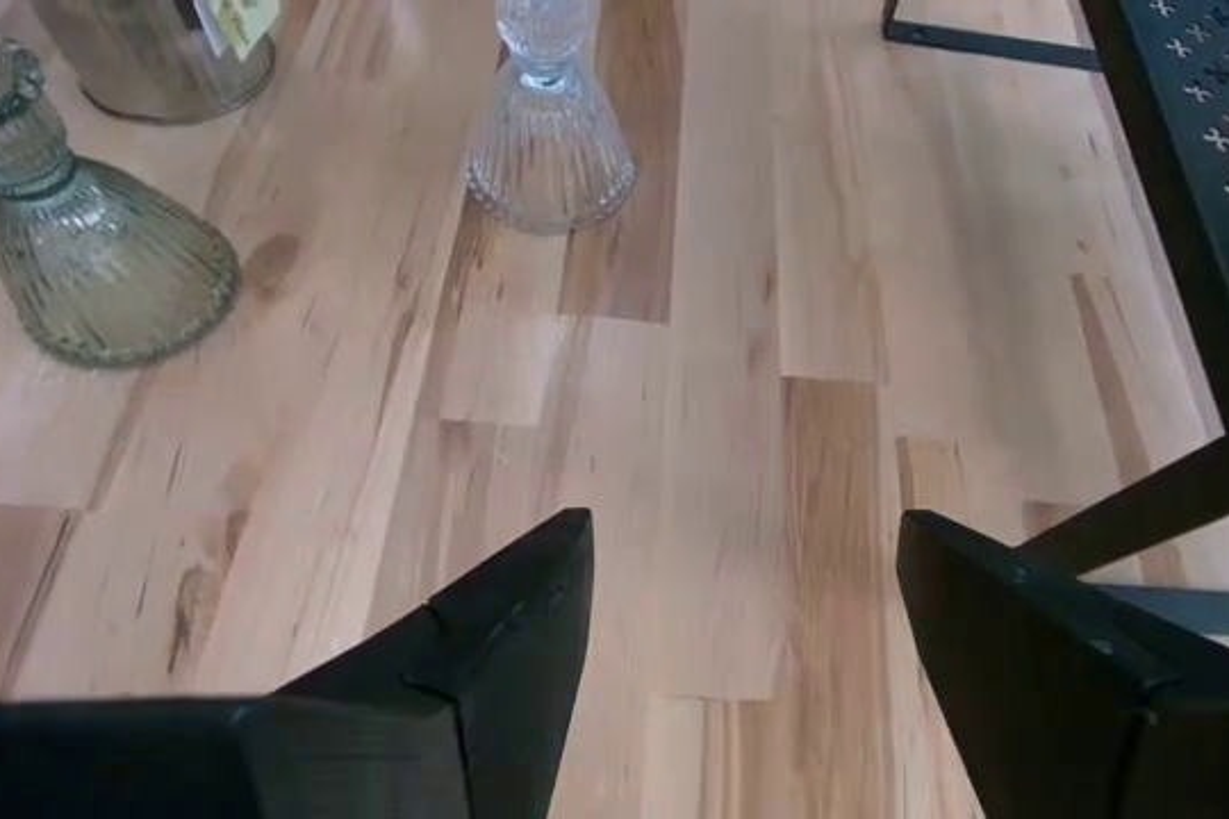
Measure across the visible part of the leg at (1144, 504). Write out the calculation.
True size: about 1.4 cm
Opposite edges: (1136, 483), (1159, 542)
Apparent size = sqrt((1159 - 1136)^2 + (542 - 483)^2) = 63 px
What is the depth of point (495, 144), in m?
0.295
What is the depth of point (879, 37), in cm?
39.4
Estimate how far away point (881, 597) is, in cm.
25.2
